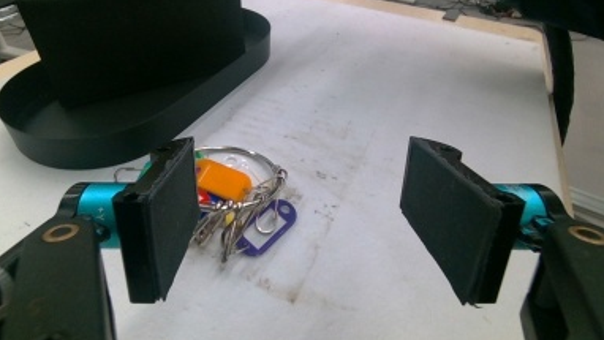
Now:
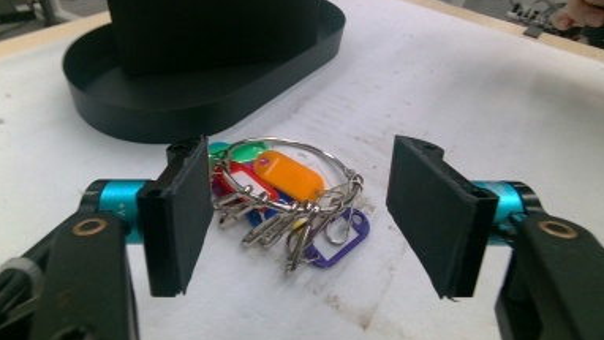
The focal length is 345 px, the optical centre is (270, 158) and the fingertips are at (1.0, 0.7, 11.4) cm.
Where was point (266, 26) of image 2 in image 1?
[194, 43]
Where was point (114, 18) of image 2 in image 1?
[43, 56]
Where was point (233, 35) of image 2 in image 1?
[164, 56]
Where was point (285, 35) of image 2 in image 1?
[213, 49]
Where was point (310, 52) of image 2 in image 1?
[239, 62]
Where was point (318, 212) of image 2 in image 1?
[241, 207]
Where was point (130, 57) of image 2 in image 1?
[67, 90]
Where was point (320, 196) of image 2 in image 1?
[247, 193]
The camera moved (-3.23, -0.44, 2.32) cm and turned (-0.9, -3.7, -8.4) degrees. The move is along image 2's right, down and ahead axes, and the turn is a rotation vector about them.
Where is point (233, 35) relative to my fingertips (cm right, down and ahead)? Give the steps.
In image 1: (164, 56)
Lens distortion: small
With the camera's turn undone = (164, 56) rotated by (0.9, 3.7, 8.4) degrees = (204, 39)
Disparity in x = 204 - 233 = -29 px
Pixels from centre = 204 - 270 = -66 px
Depth = (focal length * move right - pixels from centre * move ahead) / disparity = (345 * (-3.23) - (-66) * 2.32) / (-29) = (-1114.35 - (-153.12)) / (-29) = -961.23 / (-29) = 33.1 cm
Right of the camera = (x - centre x) * depth / focal length = (233 - 270) * 33.1 / 345 = -3.5 cm
Down from the camera = (y - centre y) * depth / focal length = (35 - 158) * 33.1 / 345 = -11.8 cm
From the fingertips = (right, down, depth) - fingertips = (-3.5, -11.8, 33.1) - (1.0, 0.7, 11.4) = (-4.5, -12.5, 21.7) cm
If I closed now, would that point be between the fingertips? no
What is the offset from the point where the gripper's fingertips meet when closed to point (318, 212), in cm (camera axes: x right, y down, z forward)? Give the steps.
In image 1: (241, 207)
Lens distortion: small
With the camera's turn undone = (241, 207) rotated by (0.9, 3.7, 8.4) degrees = (257, 198)
Disparity in x = 257 - 318 = -61 px
Pixels from centre = 257 - 270 = -13 px
Depth = (focal length * move right - pixels from centre * move ahead) / disparity = (345 * (-3.23) - (-13) * 2.32) / (-61) = (-1114.35 - (-30.16)) / (-61) = -1084.19 / (-61) = 17.8 cm
Right of the camera = (x - centre x) * depth / focal length = (318 - 270) * 17.8 / 345 = 2.5 cm
Down from the camera = (y - centre y) * depth / focal length = (212 - 158) * 17.8 / 345 = 2.8 cm
From the fingertips = (right, down, depth) - fingertips = (2.5, 2.8, 17.8) - (1.0, 0.7, 11.4) = (1.5, 2.1, 6.4) cm
If I closed now, would that point be between the fingertips? no
